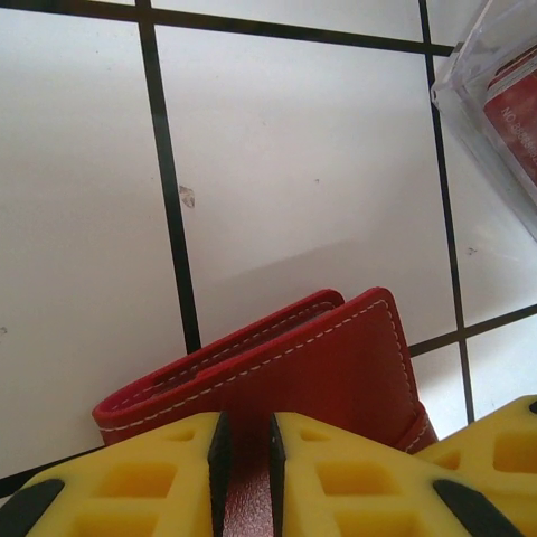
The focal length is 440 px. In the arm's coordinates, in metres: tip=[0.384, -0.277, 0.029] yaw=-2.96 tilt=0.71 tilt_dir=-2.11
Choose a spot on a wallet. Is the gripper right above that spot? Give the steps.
Wallet: at (328, 360)
Where the gripper would land: (240, 428)
Gap right in the picture ≈ 0.023 m
Gap up in the picture ≈ 0.013 m
Picture right, in the arm's axes = (cos(yaw), sin(yaw)) = (cos(-2.96), sin(-2.96)) = (-0.984, -0.181)
Picture up, in the arm's axes = (-sin(yaw), cos(yaw)) = (0.181, -0.984)
Move = gap right × picture right + gap up × picture up = 0.023 × (-0.984, -0.181) + 0.013 × (0.181, -0.984) = (-0.020, -0.017) m
Target = tip + move = (0.384, -0.277) + (-0.020, -0.017) = (0.364, -0.294) m
Distance to move = √((-0.020)² + (-0.017)²) = 0.026 m
Lined up (within 0.02 m)? 0.026 ≥ 0.02, so no
